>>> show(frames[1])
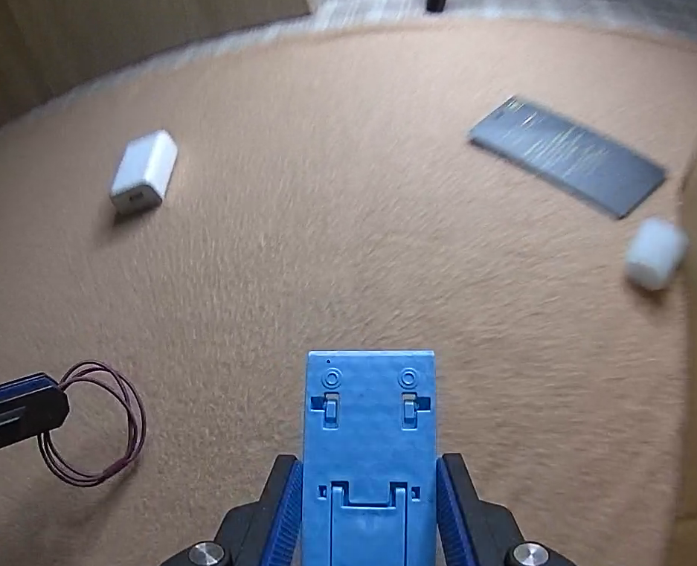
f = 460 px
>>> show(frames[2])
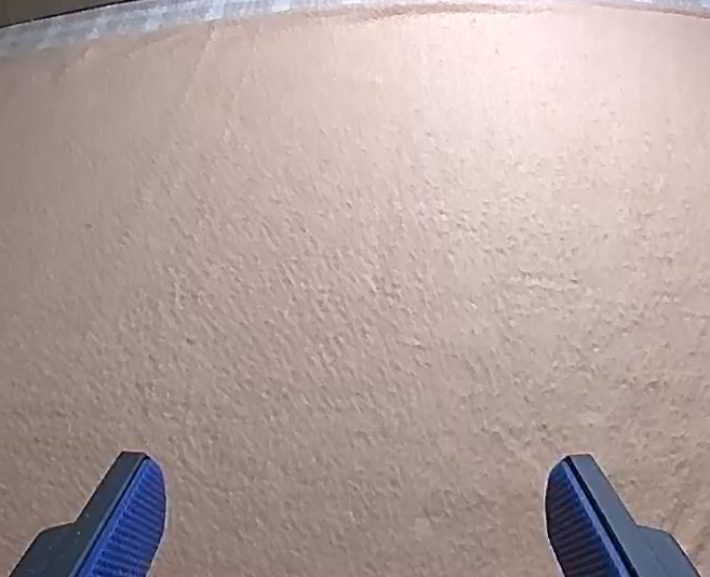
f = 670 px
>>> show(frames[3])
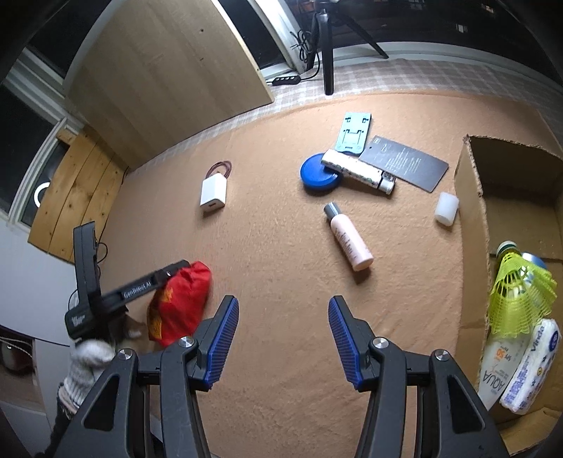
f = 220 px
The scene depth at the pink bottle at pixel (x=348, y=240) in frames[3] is 194 millimetres.
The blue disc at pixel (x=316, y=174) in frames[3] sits 244 millimetres from the camera.
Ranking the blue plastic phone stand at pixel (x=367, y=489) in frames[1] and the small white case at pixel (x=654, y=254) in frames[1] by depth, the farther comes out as the small white case.
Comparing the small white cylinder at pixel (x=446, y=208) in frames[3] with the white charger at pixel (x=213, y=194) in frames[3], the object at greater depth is the white charger.
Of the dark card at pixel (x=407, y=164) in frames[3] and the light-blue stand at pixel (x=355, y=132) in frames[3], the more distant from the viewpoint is the light-blue stand.
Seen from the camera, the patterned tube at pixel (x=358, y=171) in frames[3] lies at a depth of 217 millimetres.
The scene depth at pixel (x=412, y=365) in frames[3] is 61 millimetres.
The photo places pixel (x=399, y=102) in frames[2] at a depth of 348 millimetres.
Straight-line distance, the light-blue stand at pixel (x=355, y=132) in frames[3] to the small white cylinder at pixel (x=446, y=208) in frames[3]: 157 millimetres.
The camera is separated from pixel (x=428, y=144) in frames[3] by 210 millimetres.
